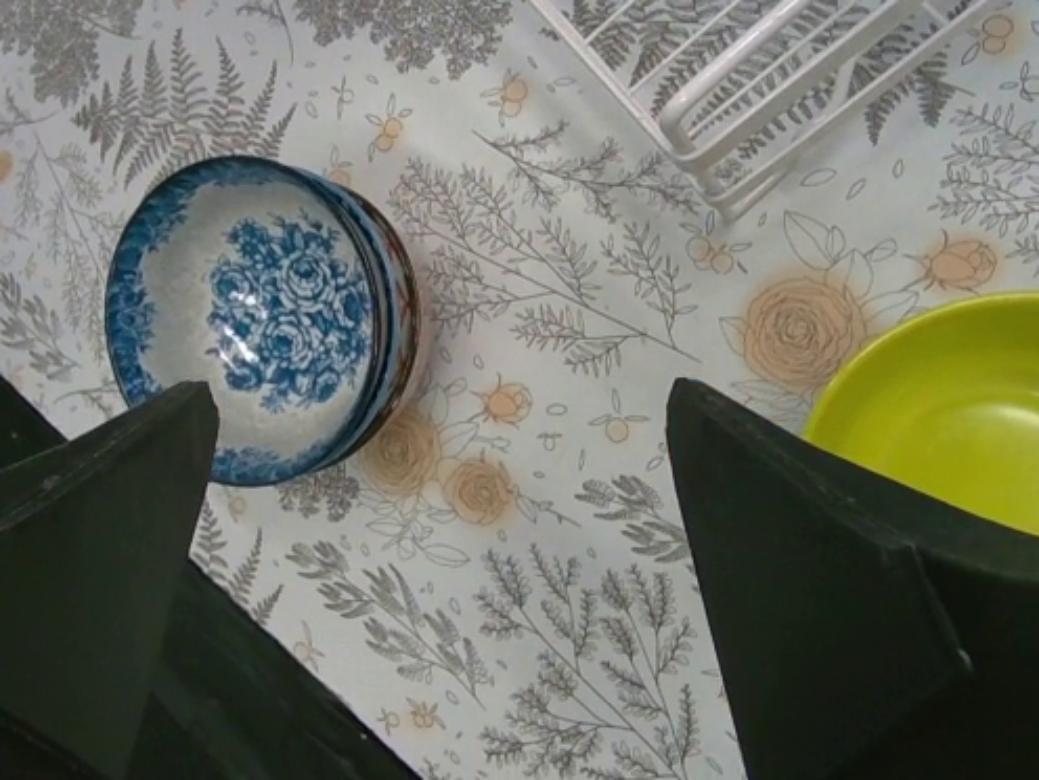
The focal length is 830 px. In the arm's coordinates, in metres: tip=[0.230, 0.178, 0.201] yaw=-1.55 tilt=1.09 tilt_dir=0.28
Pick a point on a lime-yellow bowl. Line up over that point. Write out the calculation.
Lime-yellow bowl: pixel (1002, 412)
Going straight down, the gripper lands at: (653, 412)
Offset right in the image ≈ 0.109 m
Offset up in the image ≈ 0.000 m
Image right, in the arm's axes = (cos(yaw), sin(yaw)) = (cos(-1.55), sin(-1.55)) = (0.021, -1.000)
Image up, in the arm's axes = (-sin(yaw), cos(yaw)) = (1.000, 0.021)
Move = offset right * image right + offset up * image up = 0.109 * (0.021, -1.000) + 0.000 * (1.000, 0.021) = (0.002, -0.109) m
New position = tip + move = (0.230, 0.178) + (0.002, -0.109) = (0.232, 0.069) m
Length of the move = sqrt(0.002^2 + (-0.109)^2) = 0.109 m
Lined up to begin with (within 0.02 m)? 0.109 >= 0.02, so no
